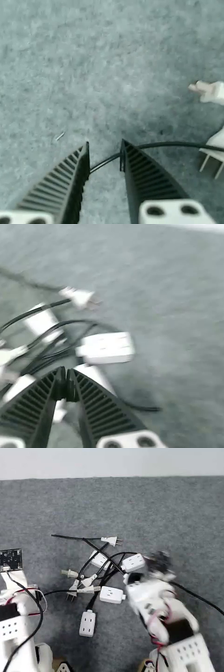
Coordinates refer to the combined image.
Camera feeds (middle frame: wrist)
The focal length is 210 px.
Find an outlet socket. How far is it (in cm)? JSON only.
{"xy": [106, 347], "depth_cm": 22.7}
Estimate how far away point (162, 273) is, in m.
0.305
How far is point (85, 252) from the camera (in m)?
0.327
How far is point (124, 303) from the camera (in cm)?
27.9
